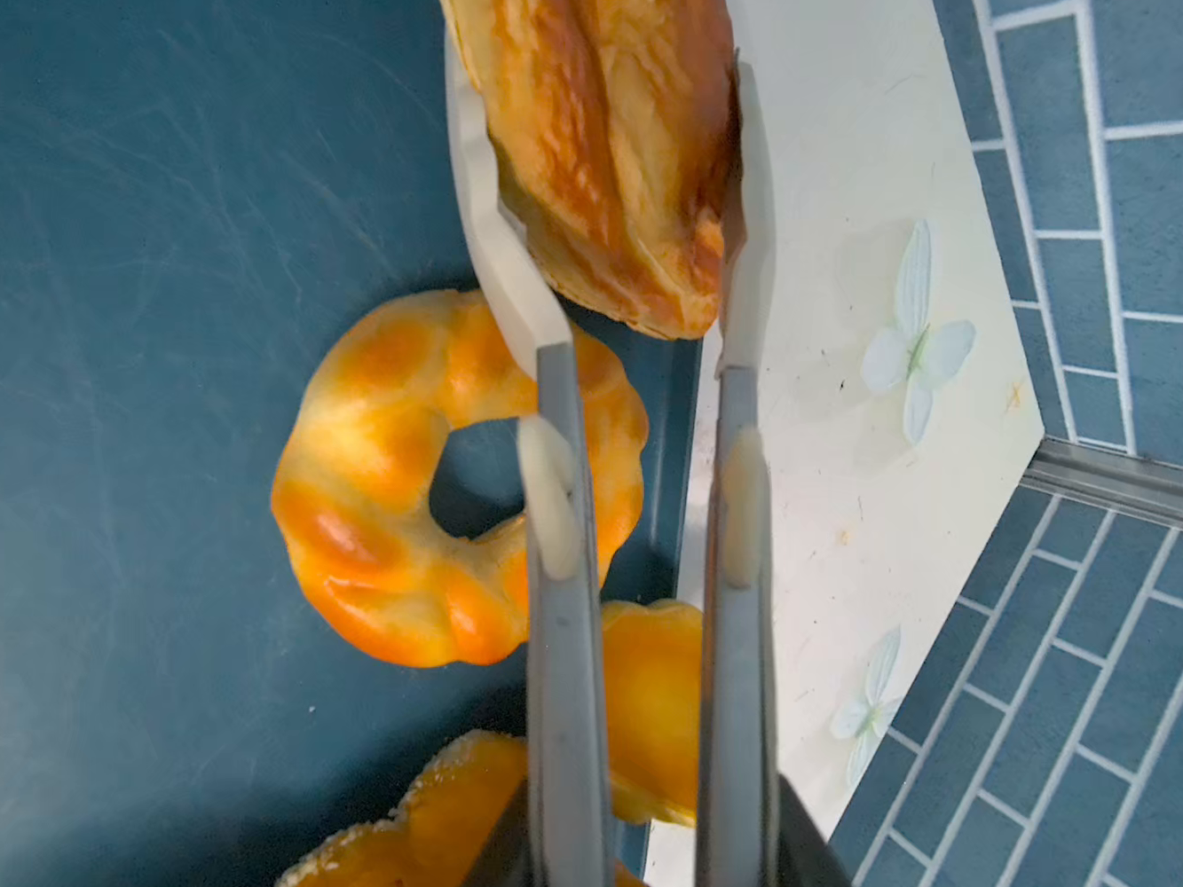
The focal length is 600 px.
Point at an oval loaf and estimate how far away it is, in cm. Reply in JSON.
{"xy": [608, 118], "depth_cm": 10.6}
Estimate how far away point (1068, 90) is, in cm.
28.2
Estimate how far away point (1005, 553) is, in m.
0.537
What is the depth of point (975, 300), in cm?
36.9
